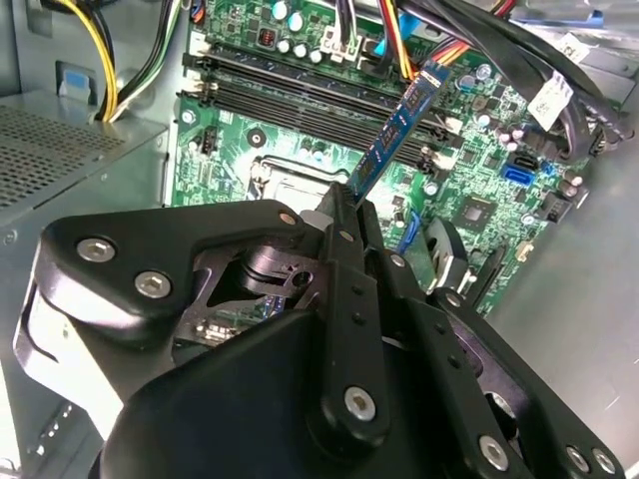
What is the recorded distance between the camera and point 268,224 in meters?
0.11

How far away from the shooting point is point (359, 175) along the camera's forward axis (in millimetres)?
162

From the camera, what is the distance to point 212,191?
26.6 centimetres

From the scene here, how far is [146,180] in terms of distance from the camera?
246mm

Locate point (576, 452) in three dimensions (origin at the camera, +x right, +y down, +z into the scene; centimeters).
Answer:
(5.4, 4.5, 8.2)

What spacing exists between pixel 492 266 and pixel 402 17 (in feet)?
0.55

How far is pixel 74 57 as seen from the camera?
24.2cm

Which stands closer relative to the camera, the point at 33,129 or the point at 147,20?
the point at 33,129

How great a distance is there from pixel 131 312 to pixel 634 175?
24.0 centimetres

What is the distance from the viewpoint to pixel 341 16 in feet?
0.56

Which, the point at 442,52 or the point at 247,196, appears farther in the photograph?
the point at 247,196

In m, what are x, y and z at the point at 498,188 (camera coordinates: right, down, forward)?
(0.112, -0.030, 0.245)

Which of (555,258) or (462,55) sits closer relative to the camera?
(462,55)

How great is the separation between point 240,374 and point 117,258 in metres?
0.03

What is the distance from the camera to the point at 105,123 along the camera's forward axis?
0.773ft

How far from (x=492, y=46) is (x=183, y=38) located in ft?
0.55

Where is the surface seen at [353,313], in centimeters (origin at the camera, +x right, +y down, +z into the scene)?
(0.8, 1.7, 8.7)

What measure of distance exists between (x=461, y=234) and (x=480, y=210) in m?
0.02

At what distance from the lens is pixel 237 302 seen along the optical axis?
109mm

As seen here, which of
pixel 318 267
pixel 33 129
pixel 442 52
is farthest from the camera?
pixel 33 129

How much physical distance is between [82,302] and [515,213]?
0.820ft

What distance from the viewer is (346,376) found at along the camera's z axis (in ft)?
0.23

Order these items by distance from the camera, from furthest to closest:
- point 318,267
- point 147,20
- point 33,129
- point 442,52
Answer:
point 147,20 > point 33,129 > point 442,52 > point 318,267
